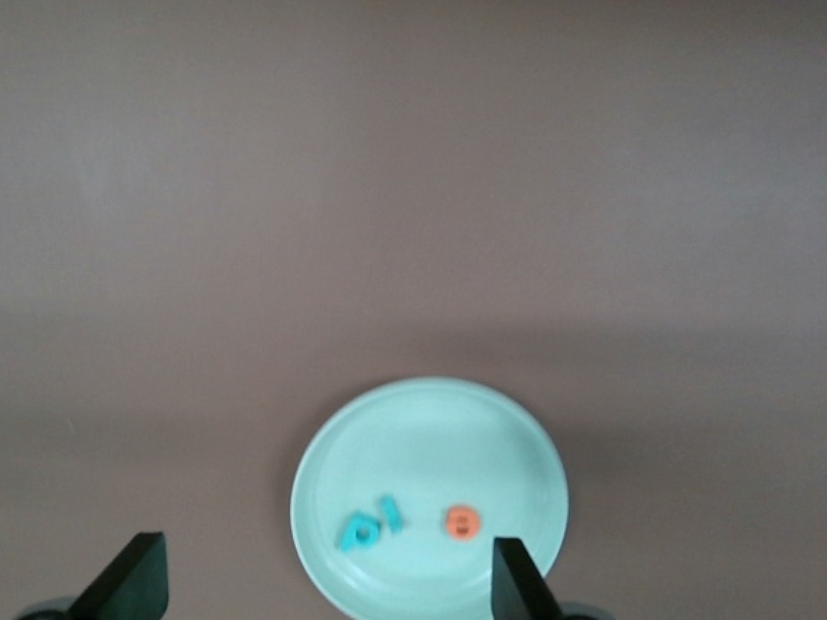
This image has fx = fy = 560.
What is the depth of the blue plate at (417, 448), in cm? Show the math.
Physical size ≈ 20.1 cm
Edges: (325, 596), (529, 413)
Apparent size = √((529 − 325)² + (596 − 413)²) = 274 px
Depth = focal length × physical size / apparent size = 560 × 20.1 / 274 = 41.1 cm
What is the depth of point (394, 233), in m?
0.385
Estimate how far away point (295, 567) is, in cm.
43.3
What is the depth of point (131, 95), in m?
0.370
